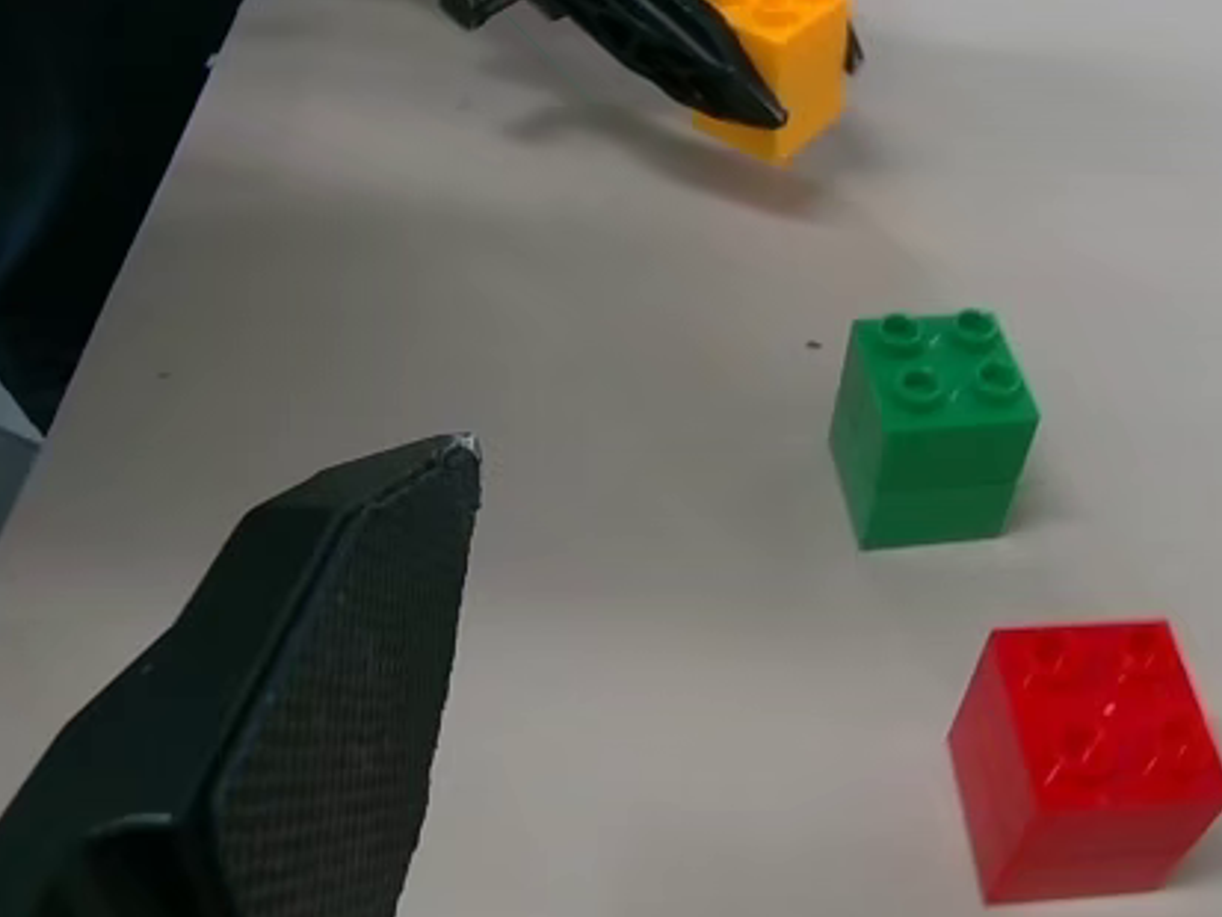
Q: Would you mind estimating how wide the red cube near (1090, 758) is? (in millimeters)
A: 43 millimeters.
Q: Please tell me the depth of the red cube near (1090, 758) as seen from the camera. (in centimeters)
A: 17.4 centimeters.
